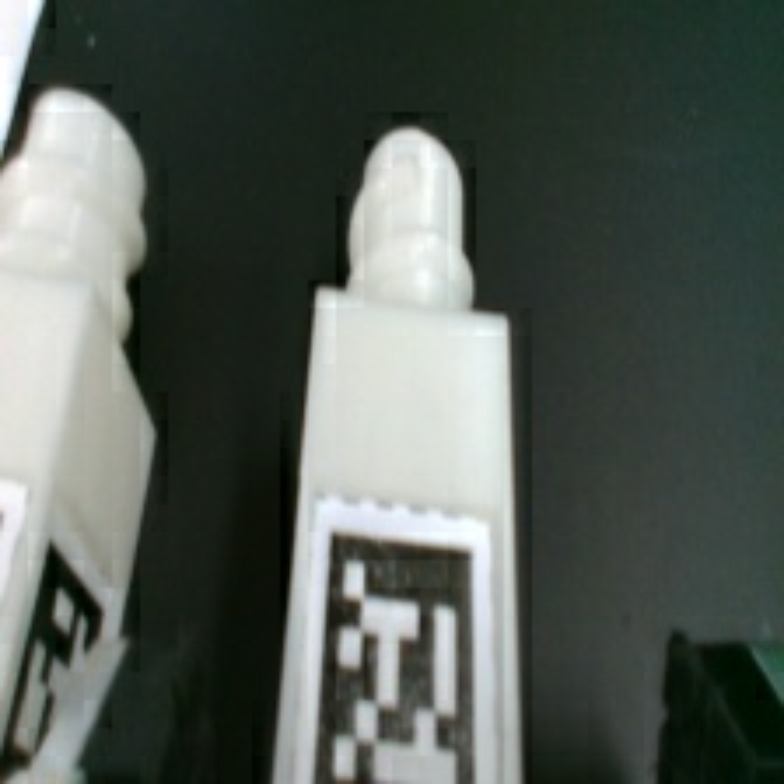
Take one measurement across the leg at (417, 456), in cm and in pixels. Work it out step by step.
Real size ≈ 2.9 cm
Endpoints: (302, 456), (509, 456)
Size in the image = 509 − 302 = 207 px
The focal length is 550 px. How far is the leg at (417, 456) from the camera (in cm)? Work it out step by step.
Distance from the camera = focal length × real size / size in the image = 550 × 2.9 / 207 = 7.7 cm
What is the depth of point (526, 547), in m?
0.108
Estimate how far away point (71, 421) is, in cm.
7.8
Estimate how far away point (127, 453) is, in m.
0.097
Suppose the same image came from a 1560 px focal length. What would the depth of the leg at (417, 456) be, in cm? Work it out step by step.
Distance from the camera = focal length × real size / size in the image = 1560 × 2.9 / 207 = 21.9 cm
